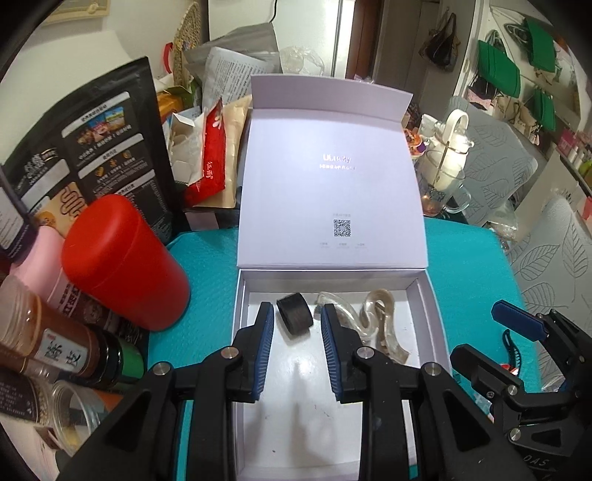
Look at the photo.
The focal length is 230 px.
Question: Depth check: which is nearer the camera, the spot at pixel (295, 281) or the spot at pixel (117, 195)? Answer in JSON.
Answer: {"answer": "spot at pixel (117, 195)"}

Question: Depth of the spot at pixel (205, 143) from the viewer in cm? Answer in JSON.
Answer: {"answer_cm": 26.6}

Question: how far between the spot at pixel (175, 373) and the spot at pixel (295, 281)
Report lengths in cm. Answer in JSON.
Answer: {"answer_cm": 19.3}

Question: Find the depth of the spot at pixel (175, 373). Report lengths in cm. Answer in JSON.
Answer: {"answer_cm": 6.7}

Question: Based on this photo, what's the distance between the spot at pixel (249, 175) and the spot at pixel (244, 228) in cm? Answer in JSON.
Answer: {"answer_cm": 6.5}

